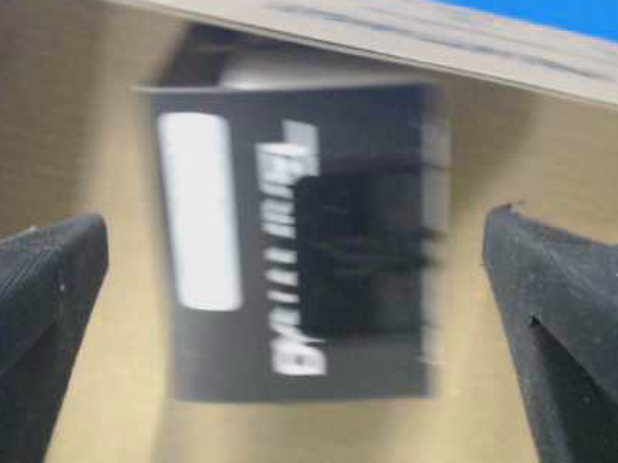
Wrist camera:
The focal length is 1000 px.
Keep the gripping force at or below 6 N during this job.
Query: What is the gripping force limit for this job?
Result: 6 N
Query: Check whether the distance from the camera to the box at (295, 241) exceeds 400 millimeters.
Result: No
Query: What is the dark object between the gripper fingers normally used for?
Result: It is normally used to hold and protect a product.
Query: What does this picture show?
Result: A blurry black box with white lettering and a white patch sits on a tan surface between two dark gripper fingers.
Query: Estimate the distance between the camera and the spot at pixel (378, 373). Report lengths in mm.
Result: 182
